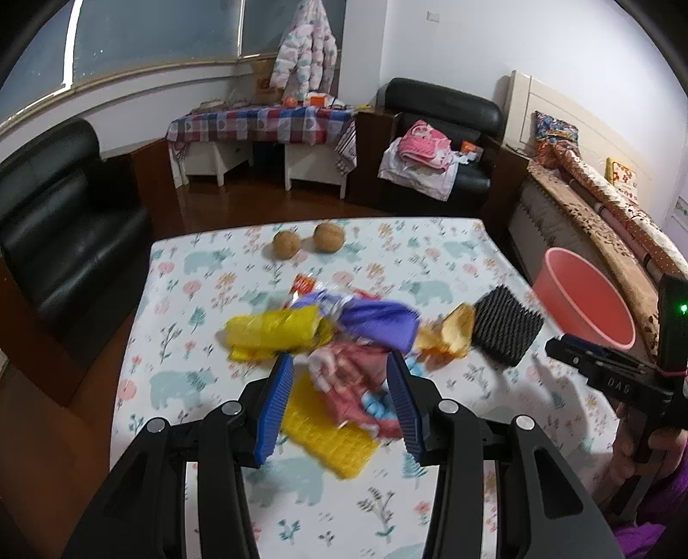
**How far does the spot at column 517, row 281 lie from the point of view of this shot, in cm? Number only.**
31.8

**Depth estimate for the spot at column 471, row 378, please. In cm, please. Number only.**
21.9

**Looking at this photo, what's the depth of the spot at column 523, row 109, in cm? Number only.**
114.8

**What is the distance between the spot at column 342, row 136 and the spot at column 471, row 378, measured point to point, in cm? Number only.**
132.6

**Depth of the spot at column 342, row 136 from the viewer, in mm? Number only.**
1203

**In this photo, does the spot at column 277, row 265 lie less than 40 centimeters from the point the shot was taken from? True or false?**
true

